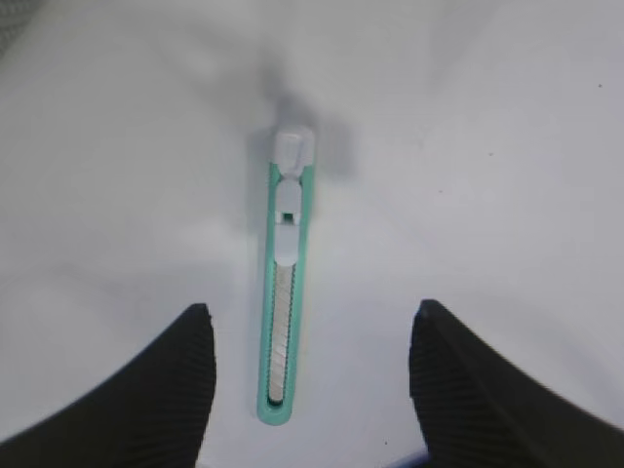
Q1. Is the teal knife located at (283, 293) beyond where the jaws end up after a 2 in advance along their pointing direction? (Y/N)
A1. Y

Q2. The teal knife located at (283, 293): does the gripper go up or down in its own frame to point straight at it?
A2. down

